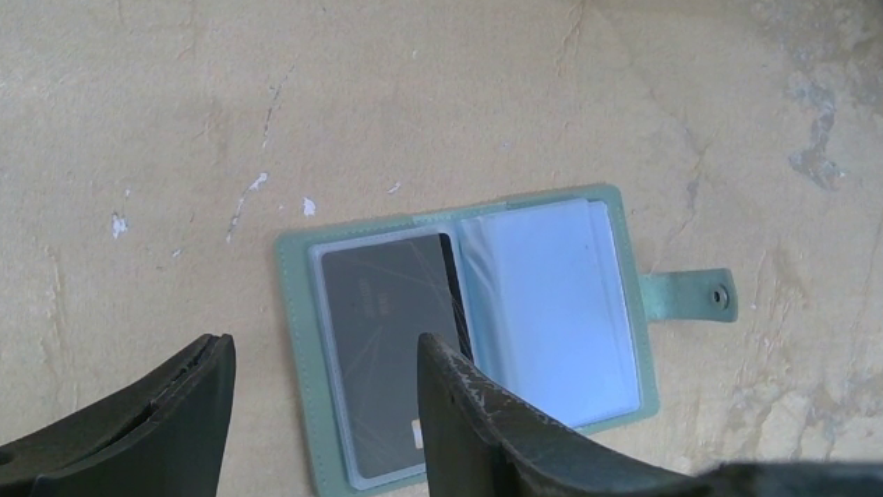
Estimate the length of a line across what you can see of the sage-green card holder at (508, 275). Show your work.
True span ~ 17.6 cm
Edges: (298, 372), (737, 301)
Span in pixels = sqrt((737 - 298)**2 + (372 - 301)**2) = 445 px
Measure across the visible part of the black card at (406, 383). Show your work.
True span ~ 8.5 cm
Edges: (381, 243), (421, 462)
Span in pixels = sqrt((421 - 381)**2 + (462 - 243)**2) = 223 px
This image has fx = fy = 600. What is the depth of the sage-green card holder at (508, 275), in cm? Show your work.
Distance from the camera = focal length * true span / span in pixels = 600 * 17.6 / 445 = 23.7 cm
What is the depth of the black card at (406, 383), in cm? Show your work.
Distance from the camera = focal length * true span / span in pixels = 600 * 8.5 / 223 = 22.9 cm
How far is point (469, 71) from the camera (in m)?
0.261
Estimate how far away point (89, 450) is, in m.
0.075
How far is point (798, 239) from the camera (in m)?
0.302
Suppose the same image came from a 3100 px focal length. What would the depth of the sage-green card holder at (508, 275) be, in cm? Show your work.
Distance from the camera = focal length * true span / span in pixels = 3100 * 17.6 / 445 = 122.6 cm
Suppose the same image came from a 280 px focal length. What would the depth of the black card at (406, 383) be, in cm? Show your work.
Distance from the camera = focal length * true span / span in pixels = 280 * 8.5 / 223 = 10.7 cm
